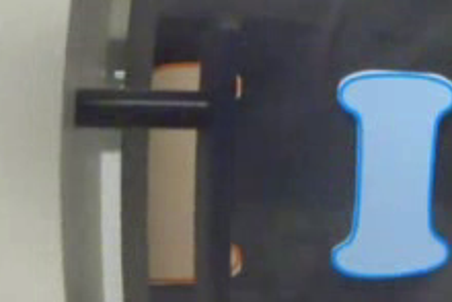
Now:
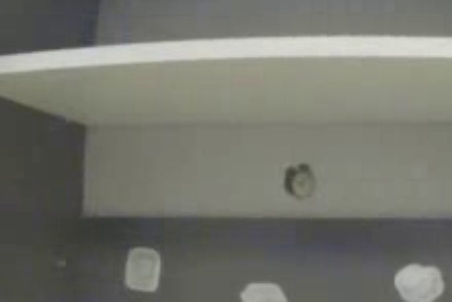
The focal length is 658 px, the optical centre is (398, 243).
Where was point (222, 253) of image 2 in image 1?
out of view
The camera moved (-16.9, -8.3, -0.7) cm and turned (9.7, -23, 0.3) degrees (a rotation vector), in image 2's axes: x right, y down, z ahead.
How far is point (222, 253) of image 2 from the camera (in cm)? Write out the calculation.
Same point in image 1: out of view, so can't triangulate
Estimated depth ~ 61.3 cm
